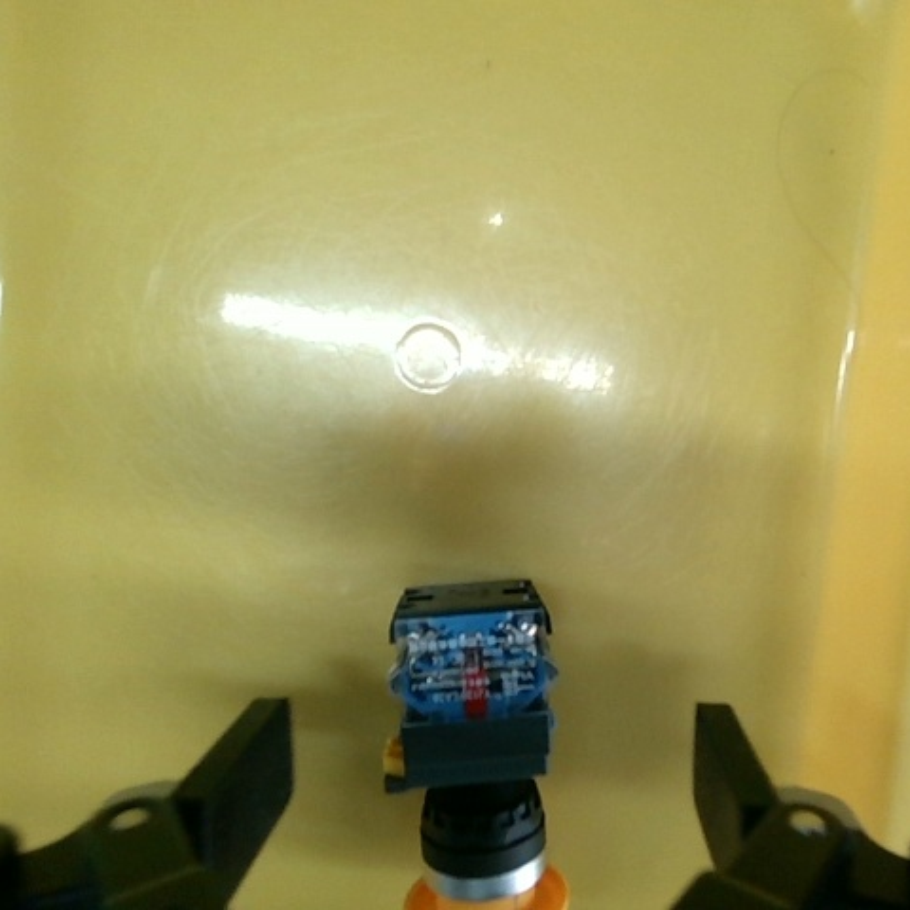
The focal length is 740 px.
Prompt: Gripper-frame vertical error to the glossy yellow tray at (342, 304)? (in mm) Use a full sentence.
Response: In the gripper frame, the vertical correction needed to align with the glossy yellow tray is 95 mm up.

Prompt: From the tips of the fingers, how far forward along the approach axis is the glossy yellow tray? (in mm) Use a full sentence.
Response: Looking down the gripper's axis, the fingertips are behind the glossy yellow tray by 26 mm.

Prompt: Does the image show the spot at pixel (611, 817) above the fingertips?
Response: No.

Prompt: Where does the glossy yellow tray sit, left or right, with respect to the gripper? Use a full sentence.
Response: With the gripper as reference, the glossy yellow tray sits to the left.

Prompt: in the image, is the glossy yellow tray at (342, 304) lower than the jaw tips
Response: No.

